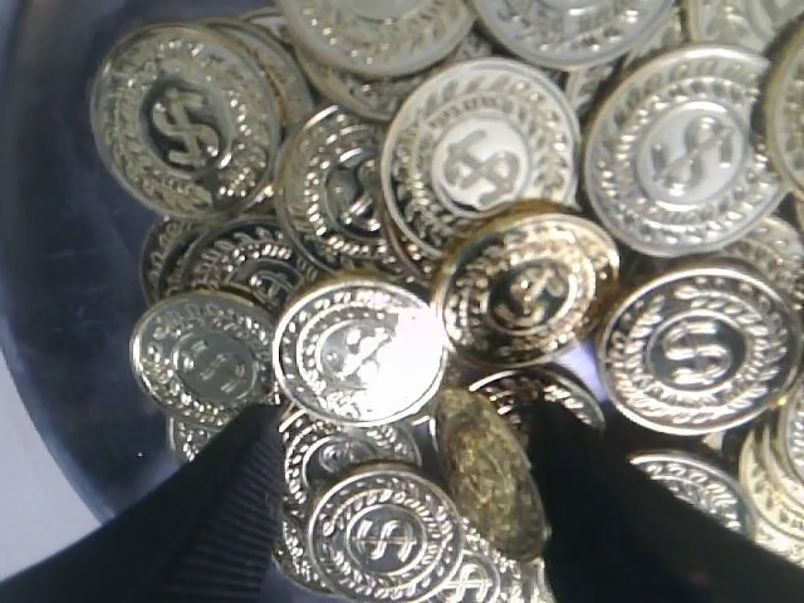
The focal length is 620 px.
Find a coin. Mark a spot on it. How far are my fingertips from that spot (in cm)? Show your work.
Where the fingertips would meet: at (408, 450), depth ~ 12.0 cm
Coin: at (185, 119), depth ~ 11.0 cm
Ahead = object depth - fingertip depth = 11.0 - 12.0 = -1.0 cm
Right of the fingertips ~ -3.9 cm
Down from the fingertips ~ -6.1 cm
Total distance = sqrt(ahead**2 + right**2 + down**2) = sqrt((-1.0)**2 + (-3.9)**2 + (-6.1)**2) = 7.3 cm
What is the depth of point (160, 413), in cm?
13.3
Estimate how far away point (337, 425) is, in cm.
12.5
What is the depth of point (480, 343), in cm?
11.6
